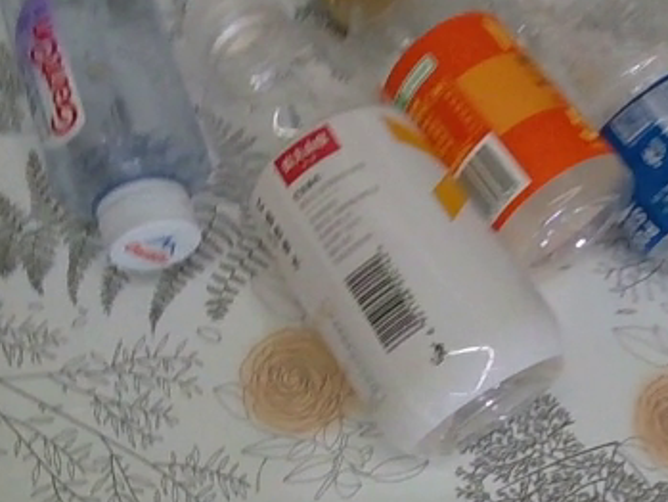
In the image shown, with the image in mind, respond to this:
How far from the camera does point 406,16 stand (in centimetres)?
30.7

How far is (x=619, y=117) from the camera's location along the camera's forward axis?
0.888 feet

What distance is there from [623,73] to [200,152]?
0.518 feet

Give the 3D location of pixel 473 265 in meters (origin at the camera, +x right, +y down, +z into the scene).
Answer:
(0.042, 0.004, 0.219)

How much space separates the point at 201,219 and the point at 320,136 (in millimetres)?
80

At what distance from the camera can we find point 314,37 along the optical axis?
13.46 inches

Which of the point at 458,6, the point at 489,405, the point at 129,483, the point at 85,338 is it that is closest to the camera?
the point at 489,405

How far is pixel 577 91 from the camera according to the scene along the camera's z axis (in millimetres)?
288

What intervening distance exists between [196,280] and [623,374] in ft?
0.546

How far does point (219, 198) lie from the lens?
0.996 ft

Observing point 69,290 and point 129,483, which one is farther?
point 69,290

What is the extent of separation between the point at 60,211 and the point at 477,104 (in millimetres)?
163

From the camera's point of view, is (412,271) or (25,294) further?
(25,294)

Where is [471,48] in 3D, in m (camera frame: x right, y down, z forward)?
(0.049, -0.071, 0.267)

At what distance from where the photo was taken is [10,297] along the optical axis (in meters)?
0.281

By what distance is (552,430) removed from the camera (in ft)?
0.864

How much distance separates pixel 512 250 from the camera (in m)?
0.252

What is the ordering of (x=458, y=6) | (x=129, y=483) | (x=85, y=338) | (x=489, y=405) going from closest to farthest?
1. (x=489, y=405)
2. (x=129, y=483)
3. (x=85, y=338)
4. (x=458, y=6)

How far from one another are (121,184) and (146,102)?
0.101 ft

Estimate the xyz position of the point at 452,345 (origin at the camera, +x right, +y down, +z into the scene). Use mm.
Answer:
(33, 27, 206)

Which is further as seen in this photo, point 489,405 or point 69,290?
point 69,290

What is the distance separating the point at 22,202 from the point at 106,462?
0.109 meters

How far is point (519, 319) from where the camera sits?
0.701 feet
